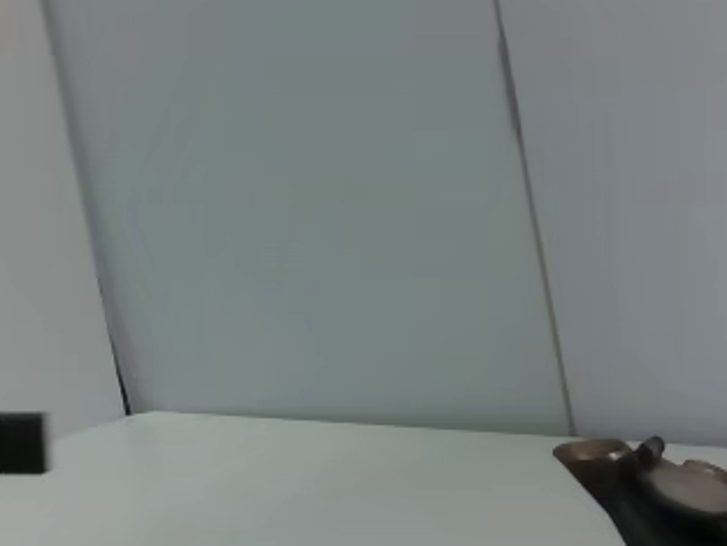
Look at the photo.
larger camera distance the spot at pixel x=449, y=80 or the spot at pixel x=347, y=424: The spot at pixel x=347, y=424.
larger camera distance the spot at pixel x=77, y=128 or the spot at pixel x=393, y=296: The spot at pixel x=77, y=128.
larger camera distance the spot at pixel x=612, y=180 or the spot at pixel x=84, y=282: The spot at pixel x=84, y=282.
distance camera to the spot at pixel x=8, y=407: 92 centimetres.
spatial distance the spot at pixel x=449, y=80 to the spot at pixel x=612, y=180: 10 centimetres.
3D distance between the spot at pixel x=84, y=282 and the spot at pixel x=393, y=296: 28 centimetres.
